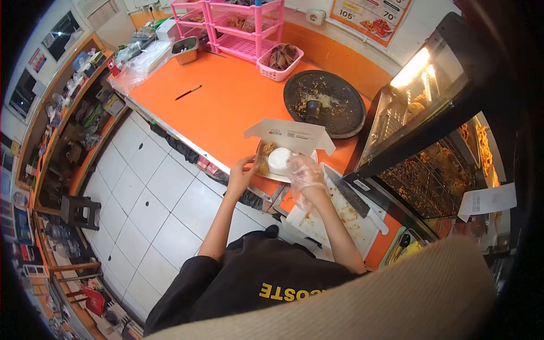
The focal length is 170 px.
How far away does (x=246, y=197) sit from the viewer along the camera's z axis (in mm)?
1268

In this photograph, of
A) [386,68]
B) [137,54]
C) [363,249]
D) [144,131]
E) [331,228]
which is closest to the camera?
[331,228]

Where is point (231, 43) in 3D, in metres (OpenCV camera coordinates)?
(-0.167, -0.697, 0.773)

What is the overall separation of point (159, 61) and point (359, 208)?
1.219 metres

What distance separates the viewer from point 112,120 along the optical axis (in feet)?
4.611

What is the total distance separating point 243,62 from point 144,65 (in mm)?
594

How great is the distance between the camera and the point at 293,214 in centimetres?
54.7

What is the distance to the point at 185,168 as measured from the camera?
1.460m

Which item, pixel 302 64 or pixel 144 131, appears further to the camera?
pixel 144 131

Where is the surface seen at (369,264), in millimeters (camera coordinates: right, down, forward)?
(407, 363, 495)

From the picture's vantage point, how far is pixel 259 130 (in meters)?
0.525

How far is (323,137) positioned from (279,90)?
361 millimetres

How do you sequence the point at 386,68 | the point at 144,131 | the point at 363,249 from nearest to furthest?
1. the point at 363,249
2. the point at 386,68
3. the point at 144,131

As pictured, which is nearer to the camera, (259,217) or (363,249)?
(363,249)

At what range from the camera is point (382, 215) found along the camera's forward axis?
1.770ft

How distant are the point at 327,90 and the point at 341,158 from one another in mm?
309

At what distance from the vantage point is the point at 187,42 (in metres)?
0.770

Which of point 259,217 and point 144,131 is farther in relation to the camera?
point 144,131

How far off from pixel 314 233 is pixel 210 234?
1.082 feet

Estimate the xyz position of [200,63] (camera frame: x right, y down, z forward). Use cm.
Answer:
(-33.0, -56.9, 77.3)

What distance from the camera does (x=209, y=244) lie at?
37.5 centimetres

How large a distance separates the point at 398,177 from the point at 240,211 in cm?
116.6

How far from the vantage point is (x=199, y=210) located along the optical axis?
140.7 cm
